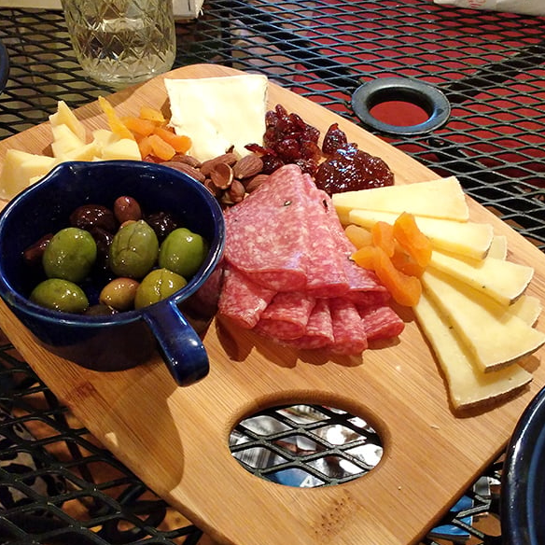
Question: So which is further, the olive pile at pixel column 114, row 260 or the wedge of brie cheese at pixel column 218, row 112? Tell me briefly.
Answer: Probably the wedge of brie cheese.

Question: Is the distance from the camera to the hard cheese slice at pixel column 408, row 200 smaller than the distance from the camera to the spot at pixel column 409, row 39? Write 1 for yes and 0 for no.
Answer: 1

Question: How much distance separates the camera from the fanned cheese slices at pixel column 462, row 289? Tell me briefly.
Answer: Close to 47.3 cm.

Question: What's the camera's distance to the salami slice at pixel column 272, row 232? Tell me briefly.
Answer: Maybe 48.1 cm.

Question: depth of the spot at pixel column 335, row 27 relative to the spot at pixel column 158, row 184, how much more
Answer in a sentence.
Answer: The spot at pixel column 335, row 27 sits 19.2 cm further back.

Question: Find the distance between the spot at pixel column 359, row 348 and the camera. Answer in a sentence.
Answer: The depth is 45.4 cm.

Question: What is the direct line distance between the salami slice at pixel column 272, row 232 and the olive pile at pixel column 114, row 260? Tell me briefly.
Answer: About 9.0 cm, straight-line.

